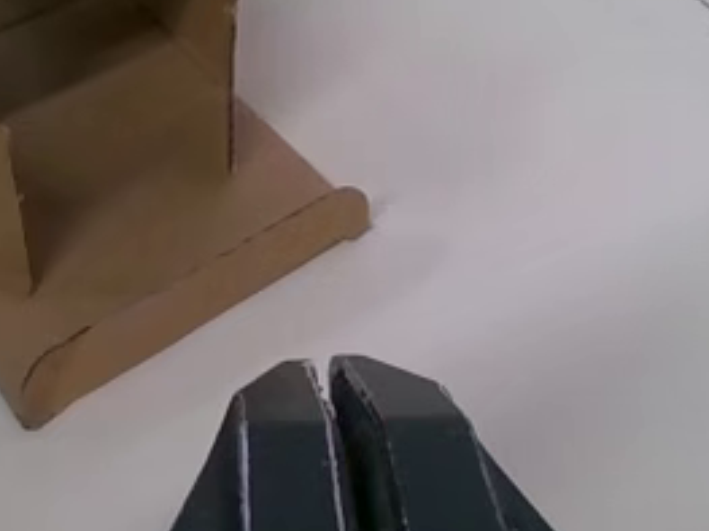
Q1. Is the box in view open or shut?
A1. The box is open.

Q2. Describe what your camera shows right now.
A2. An open brown cardboard box lies on a plain white surface at the upper left, with dark gripper fingers at the bottom of the view.

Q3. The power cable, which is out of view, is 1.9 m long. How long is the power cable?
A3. 1.9 m long

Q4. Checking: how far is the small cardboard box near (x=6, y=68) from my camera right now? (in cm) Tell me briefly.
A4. About 29.9 cm.

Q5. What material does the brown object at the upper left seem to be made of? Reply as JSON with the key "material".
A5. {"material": "cardboard"}

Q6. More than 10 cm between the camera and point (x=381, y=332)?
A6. Yep.

